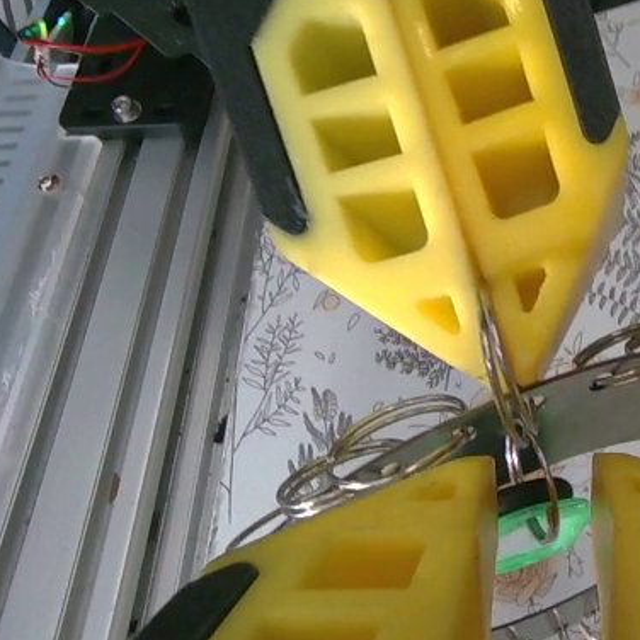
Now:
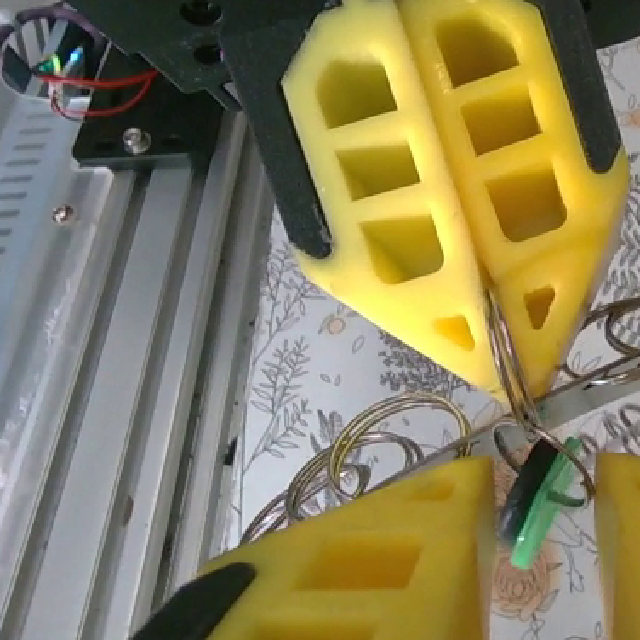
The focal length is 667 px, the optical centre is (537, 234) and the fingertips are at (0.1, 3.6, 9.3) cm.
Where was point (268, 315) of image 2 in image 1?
[260, 290]
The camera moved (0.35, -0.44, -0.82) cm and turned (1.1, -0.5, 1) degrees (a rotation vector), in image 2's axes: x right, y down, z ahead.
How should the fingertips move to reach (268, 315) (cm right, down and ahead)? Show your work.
Same point in image 1: (260, 290)
Lens distortion: small
With the camera's turn undone = (260, 290) rotated by (-1.1, 0.5, -1) degrees = (267, 307)
Disparity in y = 307 - 315 = -8 px, too small to triangulate
Depth ≈ 30.3 cm
Right of the camera = (x - centre x) · depth / focal length = (268 - 537) · 30.3 / 667 = -12.2 cm
Down from the camera = (y - centre y) · depth / focal length = (315 - 234) · 30.3 / 667 = 3.7 cm
Offset = (right, down, depth) - fingertips = (-12.2, 3.7, 30.3) - (0.1, 3.6, 9.3) = (-12.3, 0.1, 21.0) cm
If I closed now, would that point be between the fingertips? no
